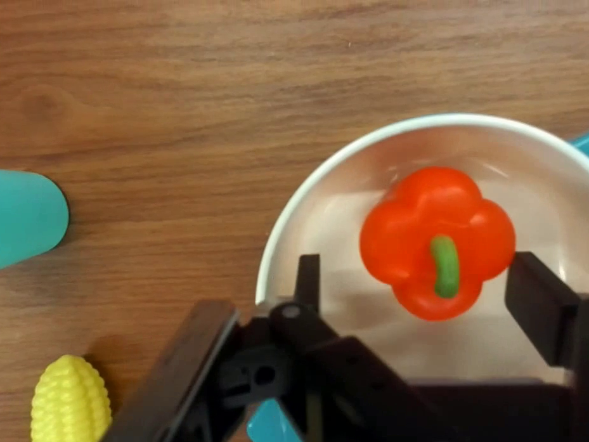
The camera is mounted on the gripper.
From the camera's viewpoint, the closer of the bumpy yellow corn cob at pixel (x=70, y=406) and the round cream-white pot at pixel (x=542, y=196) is the round cream-white pot.
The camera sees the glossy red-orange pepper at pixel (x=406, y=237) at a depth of 16.4 cm.
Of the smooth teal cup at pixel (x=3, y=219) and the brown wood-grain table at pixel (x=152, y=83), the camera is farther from the brown wood-grain table.
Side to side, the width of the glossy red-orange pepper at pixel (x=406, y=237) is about 4.8 cm.
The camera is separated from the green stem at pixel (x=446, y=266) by 15.3 cm.
